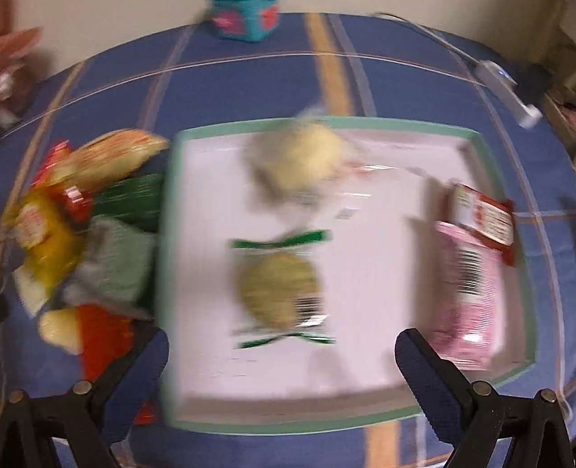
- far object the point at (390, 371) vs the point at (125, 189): the point at (125, 189)
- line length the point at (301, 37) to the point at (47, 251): 38.7 cm
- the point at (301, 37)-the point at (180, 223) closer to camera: the point at (180, 223)
